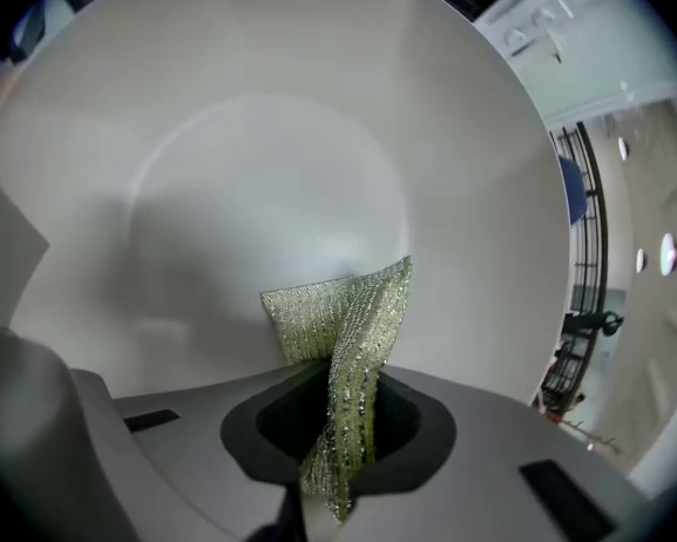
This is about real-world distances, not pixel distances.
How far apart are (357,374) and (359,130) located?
0.496ft

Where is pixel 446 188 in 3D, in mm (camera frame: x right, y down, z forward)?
(70, -54, 99)

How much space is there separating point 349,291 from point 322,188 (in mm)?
65

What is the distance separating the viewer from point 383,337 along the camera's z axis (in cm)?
9.2

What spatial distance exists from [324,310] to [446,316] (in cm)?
9.2

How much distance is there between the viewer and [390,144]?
0.106 meters

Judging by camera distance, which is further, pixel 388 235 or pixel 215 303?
pixel 388 235

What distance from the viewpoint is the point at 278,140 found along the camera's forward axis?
93 millimetres

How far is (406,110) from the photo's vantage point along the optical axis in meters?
0.092

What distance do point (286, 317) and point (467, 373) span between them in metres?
0.185

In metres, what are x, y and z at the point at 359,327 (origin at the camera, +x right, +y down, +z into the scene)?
(0.011, 0.031, 0.092)

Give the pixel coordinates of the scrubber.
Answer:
[344,310]

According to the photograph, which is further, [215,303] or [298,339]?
[298,339]

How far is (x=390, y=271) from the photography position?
10.2cm

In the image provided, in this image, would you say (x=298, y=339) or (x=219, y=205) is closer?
(x=219, y=205)

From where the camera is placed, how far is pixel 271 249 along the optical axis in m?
0.094

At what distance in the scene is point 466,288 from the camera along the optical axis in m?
0.113

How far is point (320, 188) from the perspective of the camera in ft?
0.329
